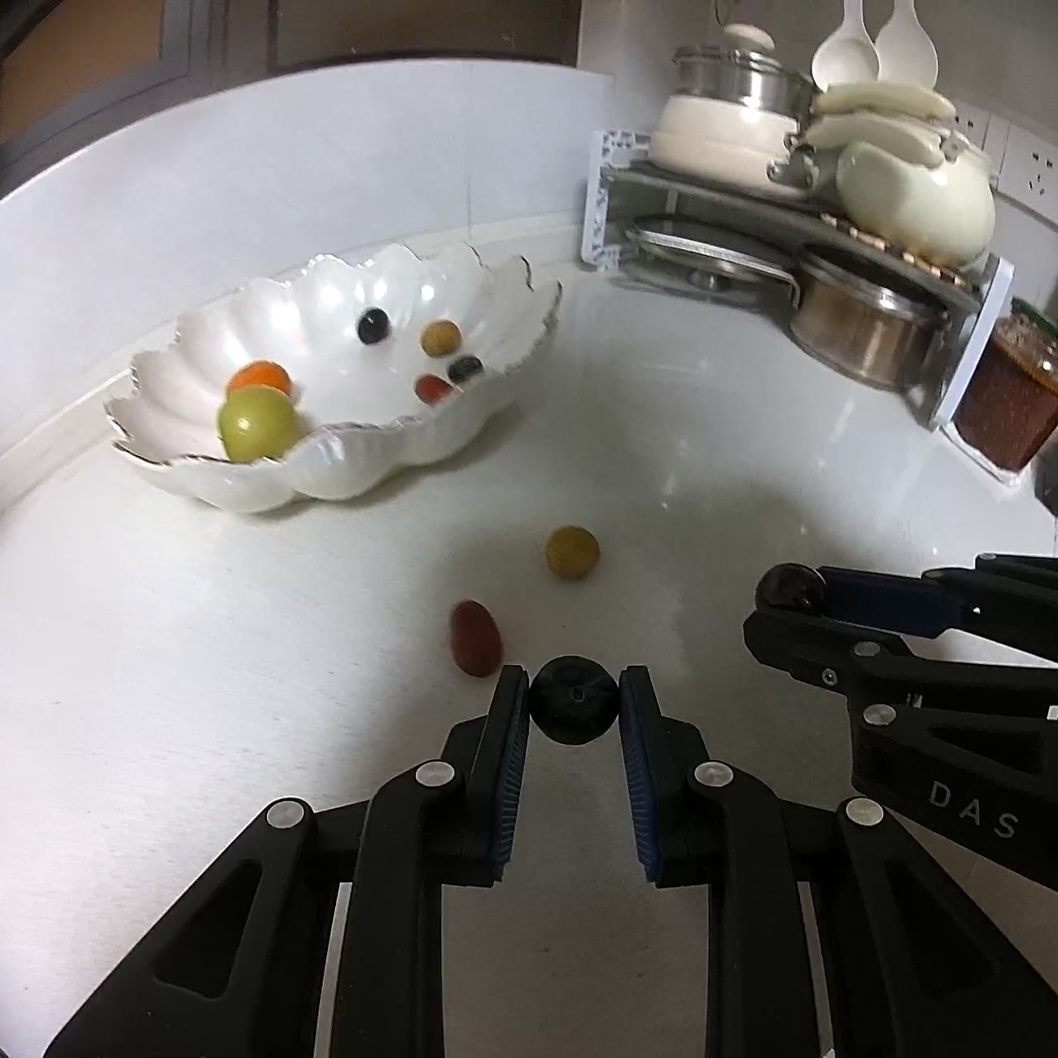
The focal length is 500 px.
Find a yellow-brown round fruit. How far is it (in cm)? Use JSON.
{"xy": [571, 548], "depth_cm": 20.8}
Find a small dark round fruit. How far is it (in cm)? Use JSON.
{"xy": [571, 696], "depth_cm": 11.5}
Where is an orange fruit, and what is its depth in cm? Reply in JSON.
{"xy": [264, 373], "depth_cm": 25.2}
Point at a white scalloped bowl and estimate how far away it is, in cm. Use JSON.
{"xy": [368, 427], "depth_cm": 17.3}
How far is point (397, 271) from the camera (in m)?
0.337
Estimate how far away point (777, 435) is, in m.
0.307
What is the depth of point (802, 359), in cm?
39.8
